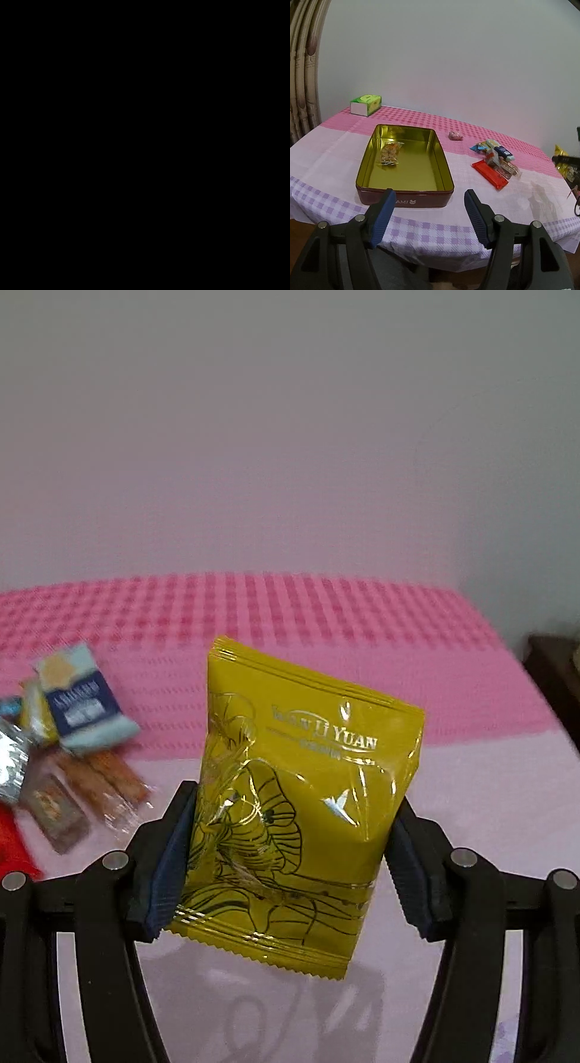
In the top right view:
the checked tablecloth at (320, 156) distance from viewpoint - 27.5 cm.
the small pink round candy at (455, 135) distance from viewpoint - 49.7 cm.
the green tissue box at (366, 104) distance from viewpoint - 49.3 cm.
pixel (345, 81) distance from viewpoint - 59.5 cm.
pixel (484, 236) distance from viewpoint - 6.3 cm.
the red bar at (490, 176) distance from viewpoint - 35.4 cm.
